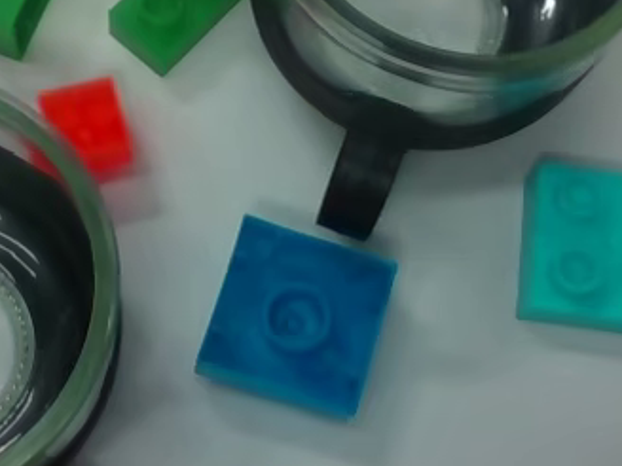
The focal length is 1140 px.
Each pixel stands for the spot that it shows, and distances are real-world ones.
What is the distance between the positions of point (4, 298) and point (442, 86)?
0.10 metres

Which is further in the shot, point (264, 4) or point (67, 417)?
point (264, 4)

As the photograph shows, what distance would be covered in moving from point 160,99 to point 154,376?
6.1 centimetres

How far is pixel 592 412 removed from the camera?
23.7cm

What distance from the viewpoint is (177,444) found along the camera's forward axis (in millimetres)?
224

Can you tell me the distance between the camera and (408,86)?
8.20 inches

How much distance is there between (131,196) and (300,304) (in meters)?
0.04

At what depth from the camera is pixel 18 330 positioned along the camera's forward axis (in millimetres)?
226

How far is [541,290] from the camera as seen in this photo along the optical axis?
0.23 meters

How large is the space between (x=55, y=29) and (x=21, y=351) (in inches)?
2.85

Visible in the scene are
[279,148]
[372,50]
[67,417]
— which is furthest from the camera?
[279,148]

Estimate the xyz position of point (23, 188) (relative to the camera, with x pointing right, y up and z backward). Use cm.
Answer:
(-5.3, 0.8, -20.9)

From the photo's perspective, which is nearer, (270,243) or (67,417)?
(67,417)

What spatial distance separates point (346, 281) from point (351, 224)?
0.01 m

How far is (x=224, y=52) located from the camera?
0.25 m

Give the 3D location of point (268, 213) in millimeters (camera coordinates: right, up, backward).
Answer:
(-9, 4, -242)

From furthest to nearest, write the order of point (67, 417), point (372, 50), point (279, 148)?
point (279, 148) > point (372, 50) > point (67, 417)

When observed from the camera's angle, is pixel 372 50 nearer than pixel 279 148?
Yes

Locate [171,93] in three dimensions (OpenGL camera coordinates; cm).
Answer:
(-3.0, 3.0, -24.8)

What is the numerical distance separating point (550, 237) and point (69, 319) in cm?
9.8

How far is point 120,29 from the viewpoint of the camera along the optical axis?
24.3 centimetres

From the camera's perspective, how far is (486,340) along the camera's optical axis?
239 millimetres

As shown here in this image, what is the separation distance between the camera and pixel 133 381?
22.7 centimetres
